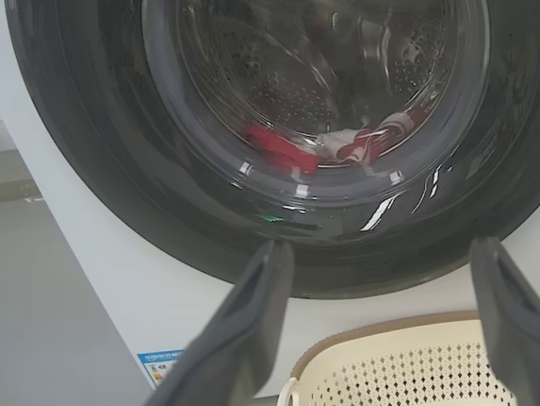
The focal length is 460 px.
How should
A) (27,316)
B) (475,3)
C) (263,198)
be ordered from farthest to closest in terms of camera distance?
1. (27,316)
2. (263,198)
3. (475,3)

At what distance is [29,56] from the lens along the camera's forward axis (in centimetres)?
38.3

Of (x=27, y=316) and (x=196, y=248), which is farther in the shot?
(x=27, y=316)

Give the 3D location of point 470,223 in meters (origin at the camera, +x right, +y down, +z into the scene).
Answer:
(0.180, 0.020, 0.395)

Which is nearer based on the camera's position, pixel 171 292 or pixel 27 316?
pixel 171 292

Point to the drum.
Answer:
[306, 65]

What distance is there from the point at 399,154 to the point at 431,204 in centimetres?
7.8

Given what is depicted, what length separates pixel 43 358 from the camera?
851 millimetres

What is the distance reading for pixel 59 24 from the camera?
14.64 inches

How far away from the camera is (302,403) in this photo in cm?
50.7

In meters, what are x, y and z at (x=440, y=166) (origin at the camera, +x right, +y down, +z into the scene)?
(0.156, -0.033, 0.409)

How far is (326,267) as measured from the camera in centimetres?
45.6

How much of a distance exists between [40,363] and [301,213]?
0.599 metres

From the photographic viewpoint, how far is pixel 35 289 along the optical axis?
1003 mm

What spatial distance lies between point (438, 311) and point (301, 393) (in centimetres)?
17.7

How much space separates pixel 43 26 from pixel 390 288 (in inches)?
14.31

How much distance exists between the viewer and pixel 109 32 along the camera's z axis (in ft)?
1.282

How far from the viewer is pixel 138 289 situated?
55.1 cm
